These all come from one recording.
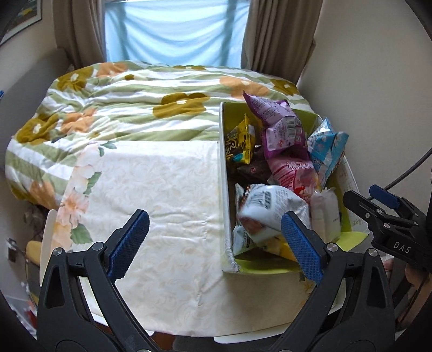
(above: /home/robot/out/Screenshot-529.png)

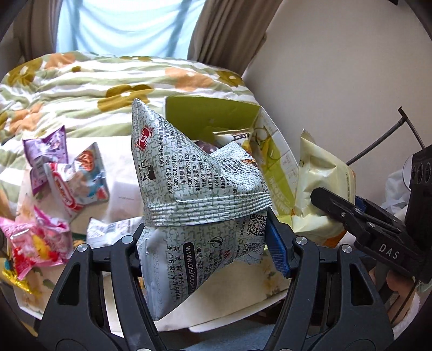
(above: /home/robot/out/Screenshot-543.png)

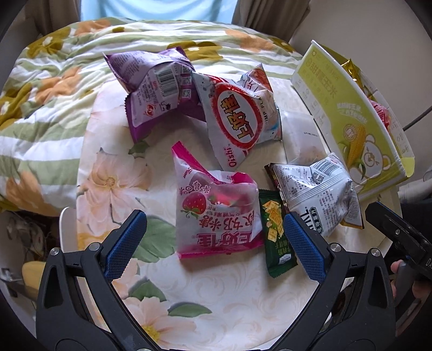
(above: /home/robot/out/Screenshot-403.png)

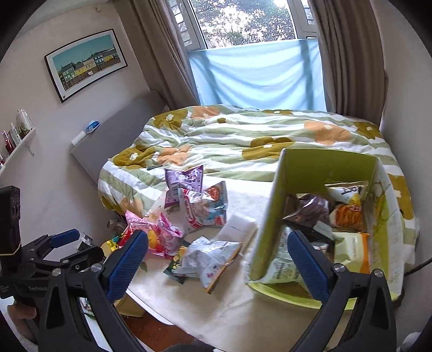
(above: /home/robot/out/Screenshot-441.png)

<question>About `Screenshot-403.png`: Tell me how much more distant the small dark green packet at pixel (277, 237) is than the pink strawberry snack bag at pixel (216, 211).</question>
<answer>around 27 millimetres</answer>
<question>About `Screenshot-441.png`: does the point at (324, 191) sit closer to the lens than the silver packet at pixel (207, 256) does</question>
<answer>no</answer>
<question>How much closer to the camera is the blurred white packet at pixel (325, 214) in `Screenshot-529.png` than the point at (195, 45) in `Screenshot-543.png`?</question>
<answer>894 millimetres</answer>
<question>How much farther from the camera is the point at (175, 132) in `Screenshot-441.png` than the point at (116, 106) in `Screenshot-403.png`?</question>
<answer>1065 millimetres</answer>
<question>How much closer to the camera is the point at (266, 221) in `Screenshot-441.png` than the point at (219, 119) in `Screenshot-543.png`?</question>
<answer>183 millimetres</answer>
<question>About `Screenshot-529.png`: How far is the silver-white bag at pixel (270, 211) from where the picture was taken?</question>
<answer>around 200 millimetres</answer>
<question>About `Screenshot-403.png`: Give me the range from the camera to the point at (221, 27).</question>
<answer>around 810 millimetres</answer>
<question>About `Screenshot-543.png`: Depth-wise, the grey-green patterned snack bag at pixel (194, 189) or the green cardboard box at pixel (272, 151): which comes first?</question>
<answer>the grey-green patterned snack bag</answer>
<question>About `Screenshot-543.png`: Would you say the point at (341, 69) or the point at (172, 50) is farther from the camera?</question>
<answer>the point at (172, 50)</answer>
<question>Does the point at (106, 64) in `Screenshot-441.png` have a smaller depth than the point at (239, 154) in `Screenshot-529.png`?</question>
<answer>no</answer>
